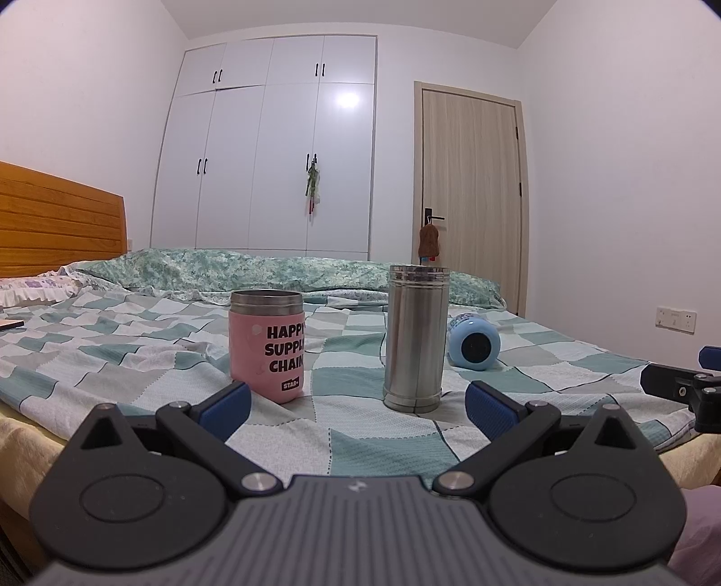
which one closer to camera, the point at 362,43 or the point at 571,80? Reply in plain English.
The point at 571,80.

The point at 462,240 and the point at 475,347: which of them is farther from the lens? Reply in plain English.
The point at 462,240 is further.

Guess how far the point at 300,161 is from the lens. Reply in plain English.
227 cm.

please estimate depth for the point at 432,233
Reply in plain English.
Estimated at 230 cm.

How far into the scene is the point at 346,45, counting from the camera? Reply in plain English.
Looks like 219 cm.

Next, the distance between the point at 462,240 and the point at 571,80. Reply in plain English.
About 148 cm, straight-line.

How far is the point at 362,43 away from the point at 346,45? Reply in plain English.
About 14 cm, straight-line.

